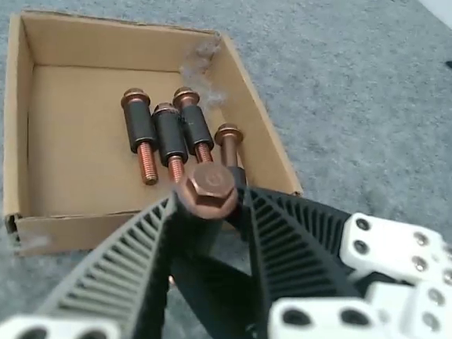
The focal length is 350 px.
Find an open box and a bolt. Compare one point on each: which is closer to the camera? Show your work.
Open box: at (18, 130), depth: about 18.3 cm
Bolt: at (210, 190), depth: about 10.8 cm
Comparison: 10.8 < 18.3
Closer to the camera: bolt
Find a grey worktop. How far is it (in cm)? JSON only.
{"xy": [347, 67], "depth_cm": 41.3}
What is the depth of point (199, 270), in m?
0.118
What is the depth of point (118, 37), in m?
0.262
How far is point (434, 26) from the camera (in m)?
0.605
